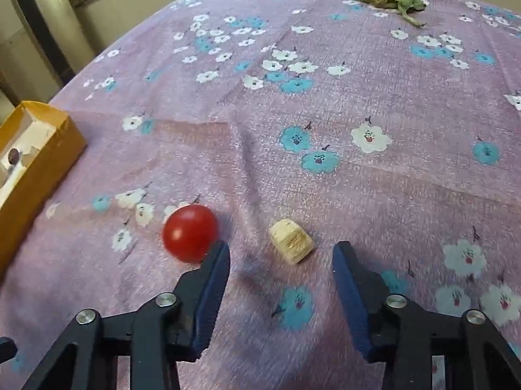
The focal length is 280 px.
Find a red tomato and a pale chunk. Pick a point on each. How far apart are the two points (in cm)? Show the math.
Red tomato: at (190, 238), depth ≈ 13.1 cm
Pale chunk: at (292, 247), depth ≈ 12.5 cm
Gap in the image plane ≈ 5.0 cm
Depth gap = 13.1 - 12.5 = 0.6 cm
Distance = sqrt(gap in the image plane^2 + depth gap^2) = sqrt(5.0^2 + 0.6^2) = 5.0 cm
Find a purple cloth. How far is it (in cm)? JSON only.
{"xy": [326, 109], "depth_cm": 20.1}
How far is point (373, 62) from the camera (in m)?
0.235
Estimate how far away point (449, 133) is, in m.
0.168
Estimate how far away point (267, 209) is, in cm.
15.6
